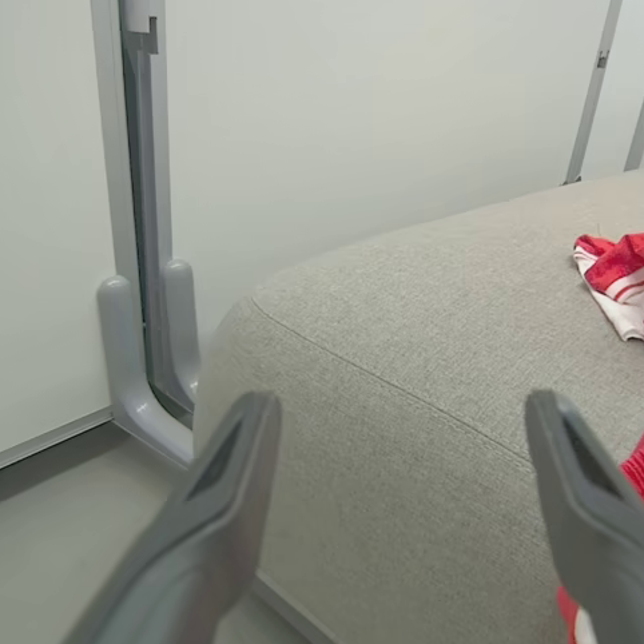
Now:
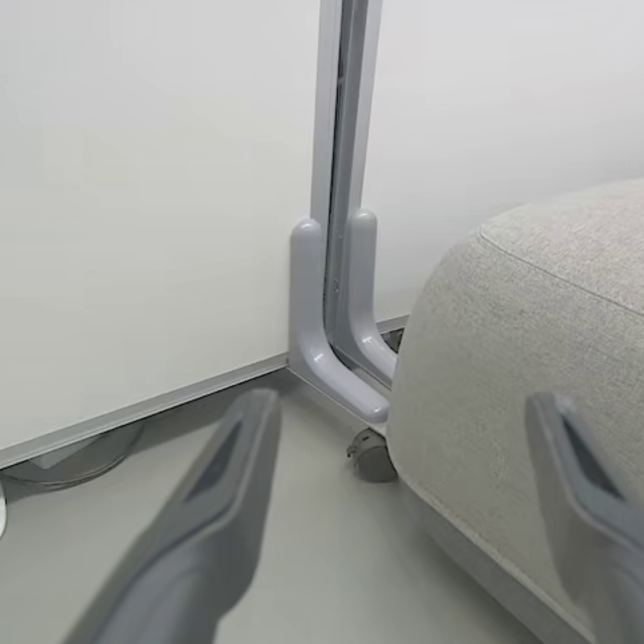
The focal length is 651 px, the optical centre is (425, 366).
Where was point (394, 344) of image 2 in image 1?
hidden
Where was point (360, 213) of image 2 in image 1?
[172, 264]
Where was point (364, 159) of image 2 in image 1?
[168, 214]
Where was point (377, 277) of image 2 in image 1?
[199, 323]
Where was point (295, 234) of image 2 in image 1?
[102, 291]
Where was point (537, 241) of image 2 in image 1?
[296, 304]
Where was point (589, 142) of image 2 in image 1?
[412, 176]
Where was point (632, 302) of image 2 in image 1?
[366, 362]
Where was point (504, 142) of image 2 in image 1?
[320, 184]
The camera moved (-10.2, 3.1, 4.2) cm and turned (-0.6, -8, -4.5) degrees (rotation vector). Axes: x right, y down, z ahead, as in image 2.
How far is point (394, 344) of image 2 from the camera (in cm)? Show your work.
In image 1: hidden, so can't triangulate
Depth ~ 89.2 cm
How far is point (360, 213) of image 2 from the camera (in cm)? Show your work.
In image 1: (172, 264)
Lens distortion: small
With the camera's turn undone = (172, 264) rotated by (0.6, 8, 4.5) degrees = (280, 246)
Shift in x = 280 - 360 = -80 px
Pixels from centre = 280 - 425 = -145 px
Depth = (focal length * move right - pixels from centre * move ahead) / shift = (651 * (-10.2) - (-145) * 4.2) / (-80) = (-6640.2 - (-609)) / (-80) = -6031.2 / (-80) = 75.4 cm
